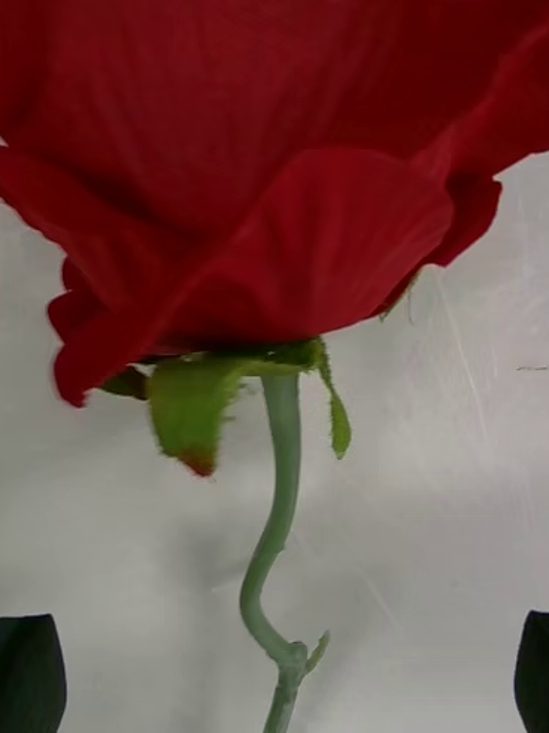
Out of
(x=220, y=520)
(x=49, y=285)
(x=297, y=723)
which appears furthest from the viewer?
(x=297, y=723)

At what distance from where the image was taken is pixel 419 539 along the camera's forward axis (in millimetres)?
151

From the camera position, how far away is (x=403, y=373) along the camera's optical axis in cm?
13.3

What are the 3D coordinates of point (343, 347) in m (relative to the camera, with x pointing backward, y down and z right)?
(-0.130, -0.004, 0.015)

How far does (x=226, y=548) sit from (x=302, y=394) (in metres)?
0.046

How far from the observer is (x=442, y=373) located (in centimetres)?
13.4

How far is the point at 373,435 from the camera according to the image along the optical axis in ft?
0.455

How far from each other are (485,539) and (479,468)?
0.022 metres

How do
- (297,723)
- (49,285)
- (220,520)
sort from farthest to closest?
1. (297,723)
2. (220,520)
3. (49,285)

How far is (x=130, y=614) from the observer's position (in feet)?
0.508

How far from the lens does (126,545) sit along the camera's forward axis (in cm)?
14.6

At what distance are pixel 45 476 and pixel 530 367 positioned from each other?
115mm

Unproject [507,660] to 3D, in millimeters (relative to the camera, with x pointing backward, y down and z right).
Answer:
(-169, 84, 67)

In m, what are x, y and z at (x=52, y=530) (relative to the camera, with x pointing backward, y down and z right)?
(-0.144, 0.040, -0.054)

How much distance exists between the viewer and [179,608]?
155 millimetres

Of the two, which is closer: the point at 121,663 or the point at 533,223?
the point at 533,223

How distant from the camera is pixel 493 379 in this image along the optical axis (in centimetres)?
13.5

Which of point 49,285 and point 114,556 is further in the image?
point 114,556

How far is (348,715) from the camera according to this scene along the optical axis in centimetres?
17.4

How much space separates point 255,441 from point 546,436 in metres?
0.070

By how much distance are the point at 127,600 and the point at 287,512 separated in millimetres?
49

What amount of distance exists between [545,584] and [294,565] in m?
0.069

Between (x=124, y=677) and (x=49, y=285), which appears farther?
(x=124, y=677)
